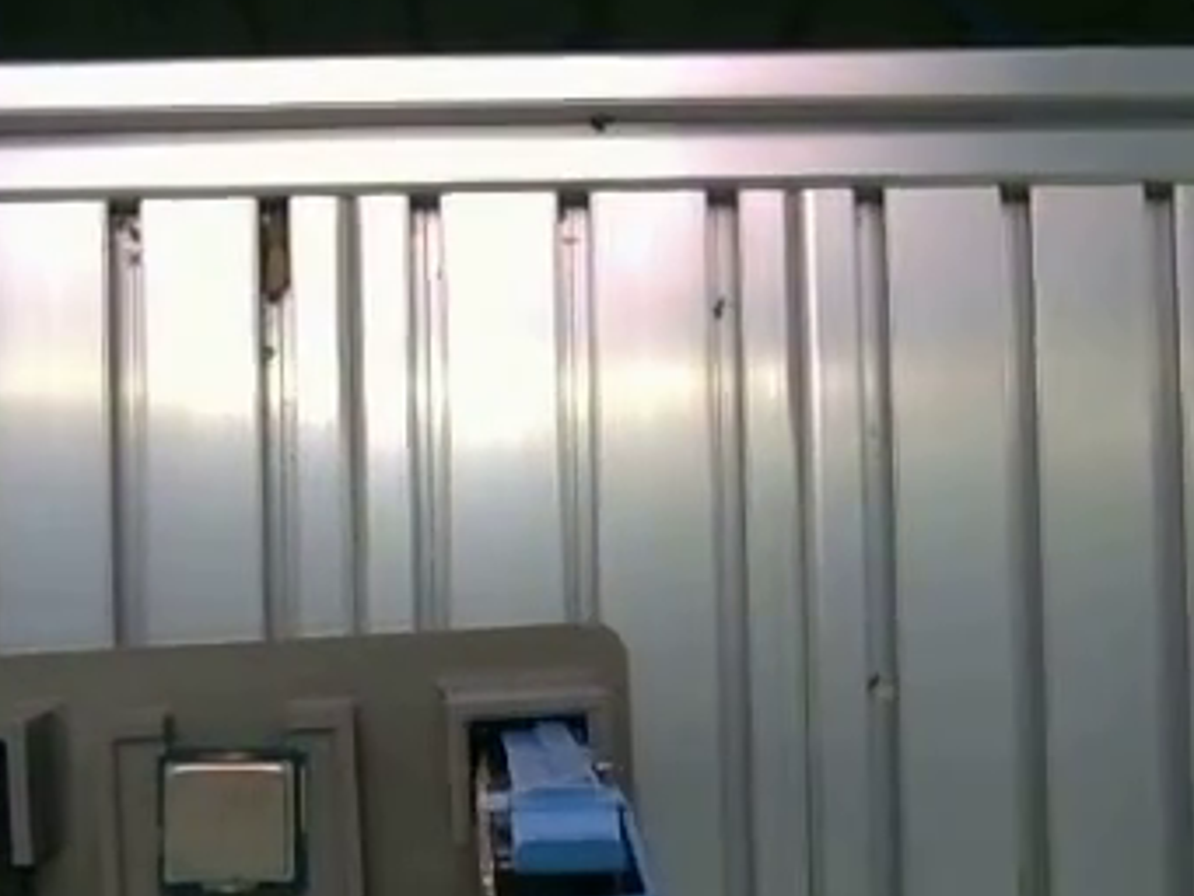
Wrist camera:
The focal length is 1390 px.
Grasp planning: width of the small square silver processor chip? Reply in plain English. The small square silver processor chip is approximately 33 millimeters in width.
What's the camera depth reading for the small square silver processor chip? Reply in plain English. The small square silver processor chip appears at a camera distance of 344 millimeters.
